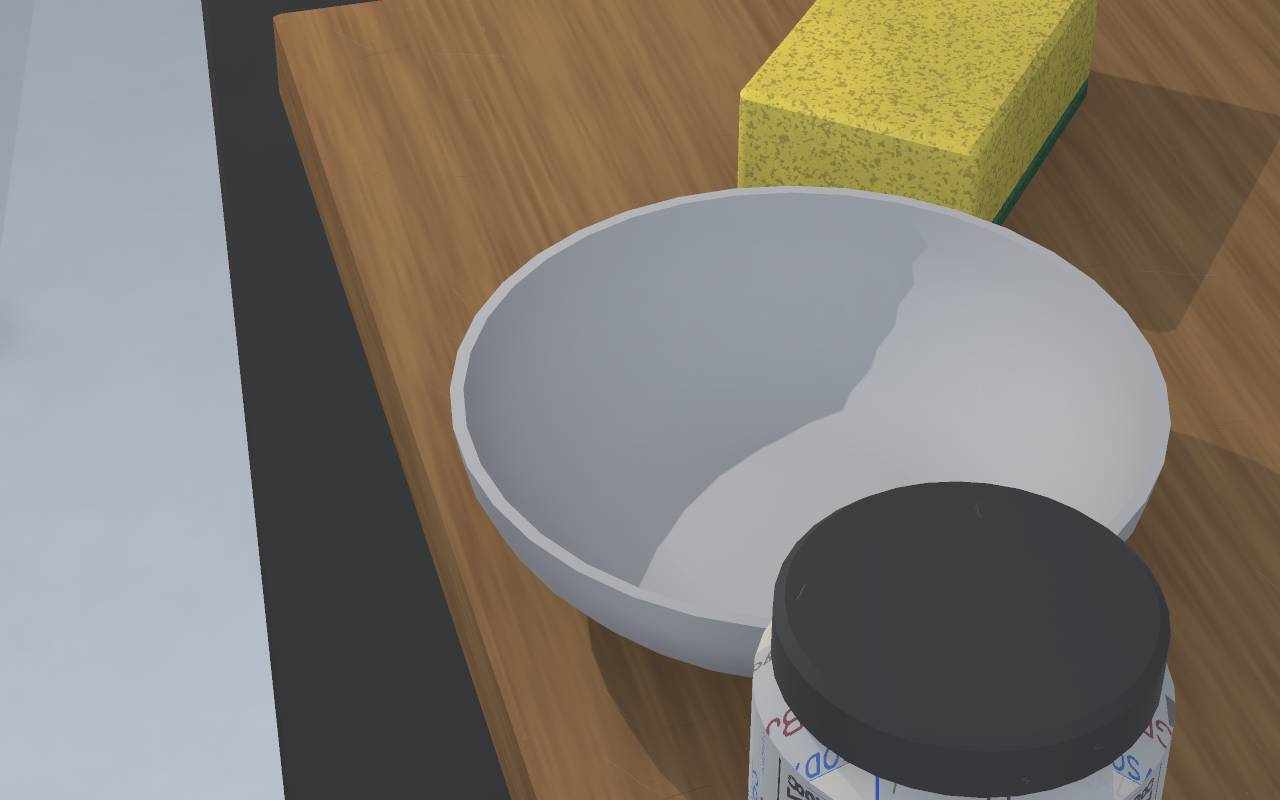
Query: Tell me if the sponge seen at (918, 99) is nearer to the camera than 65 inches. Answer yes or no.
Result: Yes.
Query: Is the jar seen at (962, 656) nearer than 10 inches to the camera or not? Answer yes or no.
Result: No.
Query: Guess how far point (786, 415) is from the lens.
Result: Roughly 27.2 inches.
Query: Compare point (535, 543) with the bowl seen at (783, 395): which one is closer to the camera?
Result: Point (535, 543).
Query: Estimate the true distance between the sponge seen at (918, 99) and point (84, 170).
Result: Roughly 55.7 inches.
